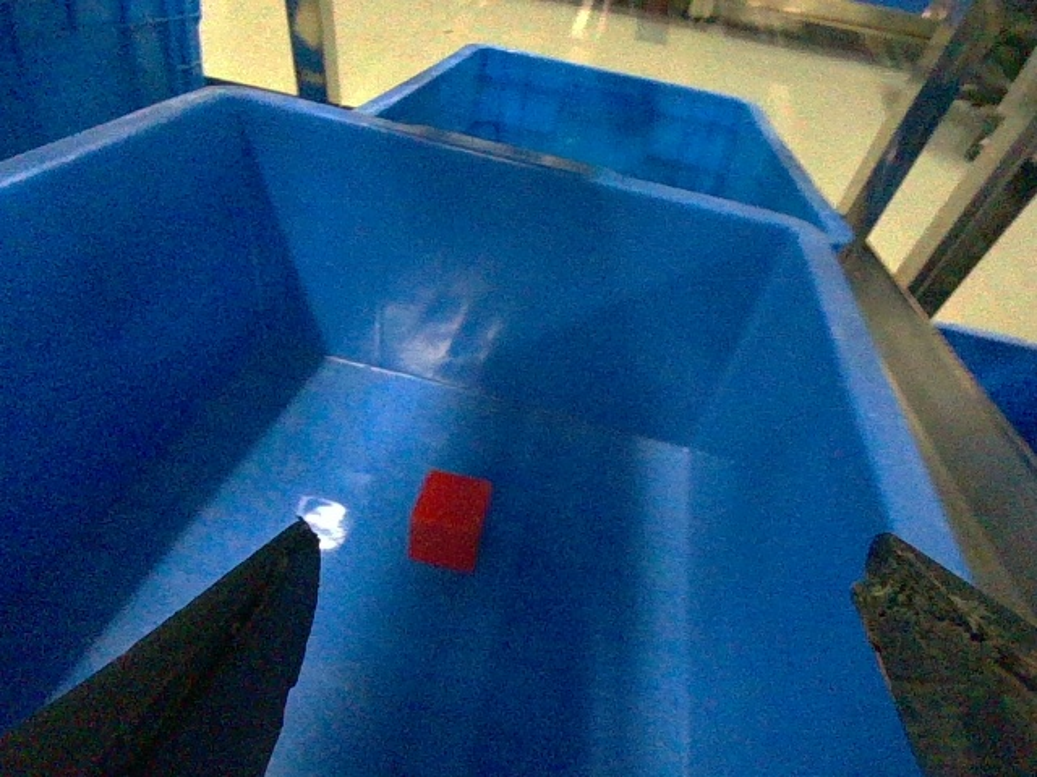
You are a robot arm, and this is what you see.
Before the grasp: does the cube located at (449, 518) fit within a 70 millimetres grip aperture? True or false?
True.

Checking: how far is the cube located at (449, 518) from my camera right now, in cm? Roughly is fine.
Roughly 33 centimetres.

